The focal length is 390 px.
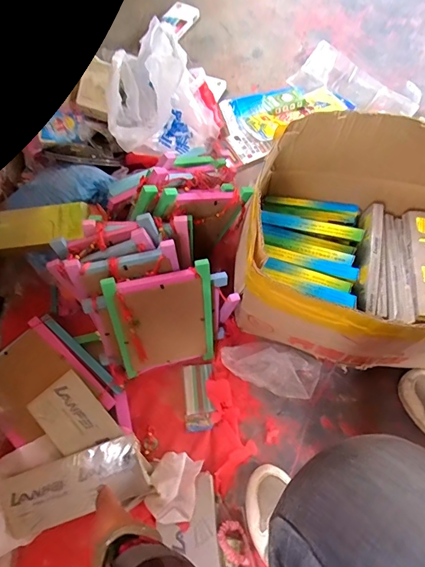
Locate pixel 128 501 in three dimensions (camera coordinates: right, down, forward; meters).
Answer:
(-0.125, 0.325, 0.582)

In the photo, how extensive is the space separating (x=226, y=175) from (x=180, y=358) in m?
0.320

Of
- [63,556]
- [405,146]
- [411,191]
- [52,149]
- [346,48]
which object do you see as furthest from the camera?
[346,48]

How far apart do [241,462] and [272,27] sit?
119.6 cm

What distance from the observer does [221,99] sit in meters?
1.040

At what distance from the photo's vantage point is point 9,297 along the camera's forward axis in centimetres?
76.9

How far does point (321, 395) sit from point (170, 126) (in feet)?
2.017

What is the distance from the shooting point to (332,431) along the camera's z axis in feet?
2.157

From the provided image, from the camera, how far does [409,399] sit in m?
0.653

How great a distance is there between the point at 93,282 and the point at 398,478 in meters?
0.453

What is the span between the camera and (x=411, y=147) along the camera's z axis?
64.3 cm

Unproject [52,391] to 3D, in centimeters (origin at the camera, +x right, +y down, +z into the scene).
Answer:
(-25.5, 17.1, 62.1)

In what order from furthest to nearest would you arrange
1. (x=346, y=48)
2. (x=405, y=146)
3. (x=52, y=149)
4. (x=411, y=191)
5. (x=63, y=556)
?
(x=346, y=48), (x=52, y=149), (x=411, y=191), (x=405, y=146), (x=63, y=556)

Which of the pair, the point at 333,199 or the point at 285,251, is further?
the point at 333,199

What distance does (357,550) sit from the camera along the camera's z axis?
8.10 inches

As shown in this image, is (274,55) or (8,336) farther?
(274,55)

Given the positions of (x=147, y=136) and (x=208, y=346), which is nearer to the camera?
(x=208, y=346)

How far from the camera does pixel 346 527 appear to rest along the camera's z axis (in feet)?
0.705

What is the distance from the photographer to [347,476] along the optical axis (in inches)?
9.17

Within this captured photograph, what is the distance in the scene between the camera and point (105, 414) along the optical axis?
0.634 m

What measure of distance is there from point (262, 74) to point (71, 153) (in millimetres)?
601

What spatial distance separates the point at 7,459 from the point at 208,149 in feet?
2.434

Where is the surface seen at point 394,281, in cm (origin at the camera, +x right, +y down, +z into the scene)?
(31.4, -0.4, 67.6)
